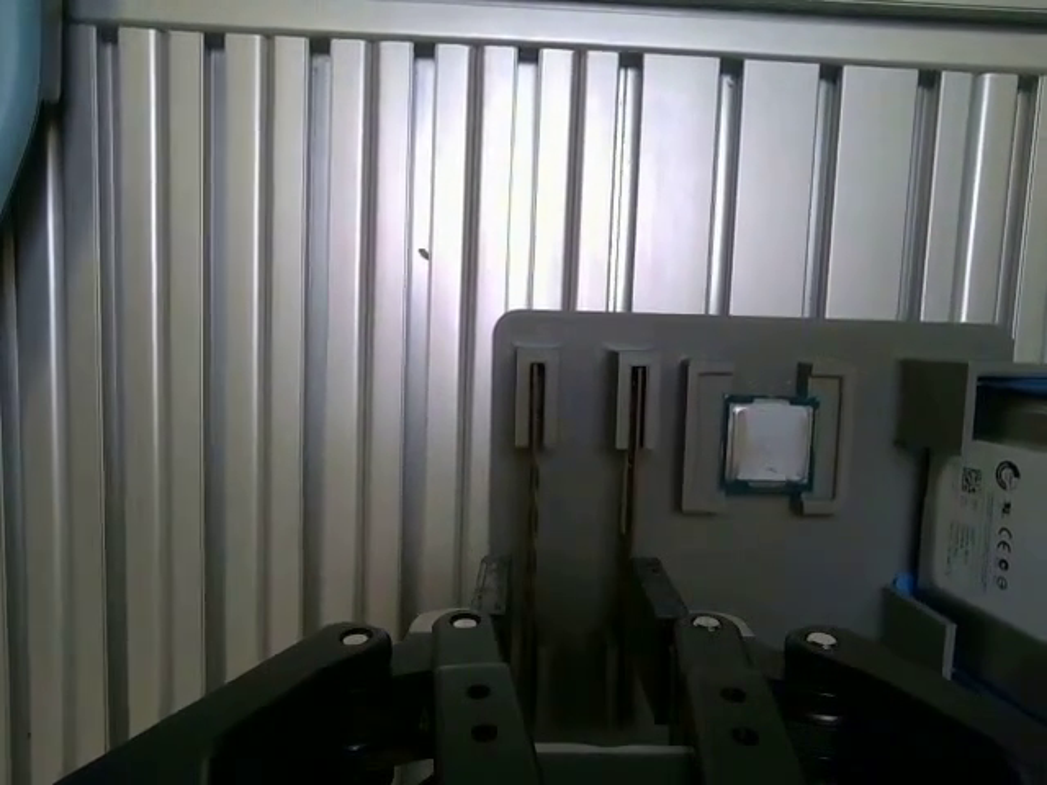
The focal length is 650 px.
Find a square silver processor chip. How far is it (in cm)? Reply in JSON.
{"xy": [769, 429], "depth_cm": 24.2}
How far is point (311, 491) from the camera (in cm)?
26.1
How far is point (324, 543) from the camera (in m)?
0.26
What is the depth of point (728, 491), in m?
0.25
